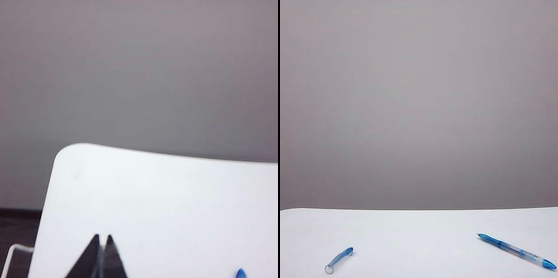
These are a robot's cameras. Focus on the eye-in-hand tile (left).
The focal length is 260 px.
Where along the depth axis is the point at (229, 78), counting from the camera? 77.9cm
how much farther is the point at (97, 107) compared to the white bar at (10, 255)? 48.6cm
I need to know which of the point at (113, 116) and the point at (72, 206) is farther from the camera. the point at (113, 116)
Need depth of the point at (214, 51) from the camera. 72.6cm
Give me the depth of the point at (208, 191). 42.2cm
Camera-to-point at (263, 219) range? 39.5cm
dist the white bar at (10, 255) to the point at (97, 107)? 54.2cm
